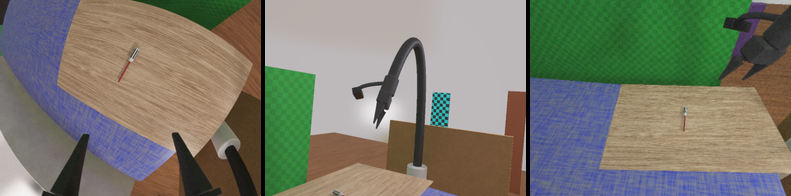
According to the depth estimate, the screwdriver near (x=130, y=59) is 29.4cm from the camera.
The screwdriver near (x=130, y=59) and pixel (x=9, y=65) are 106.5cm apart.
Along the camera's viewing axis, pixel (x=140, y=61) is 30.0cm out.
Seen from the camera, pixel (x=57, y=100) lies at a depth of 44.5cm.
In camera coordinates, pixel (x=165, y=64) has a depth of 28.3cm.
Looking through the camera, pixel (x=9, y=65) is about 58.3cm away.
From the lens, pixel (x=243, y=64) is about 20.9cm away.
